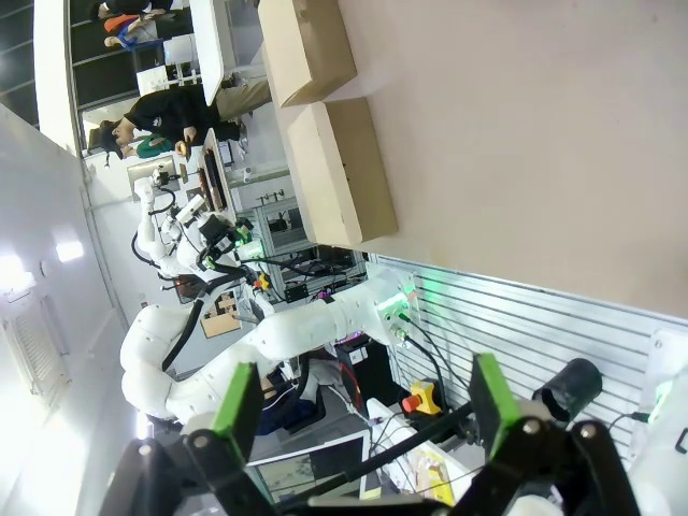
Query: Tell me how far it is between point (614, 79) and point (70, 192).
[A] 18 feet
[B] 40 feet
Result: [A]
Query: Give me the depth of point (388, 485).
[A] 4 feet
[B] 6 feet
Result: [A]
Query: Camera distance of point (70, 192)?
[A] 7 feet
[B] 14 feet
Result: [B]
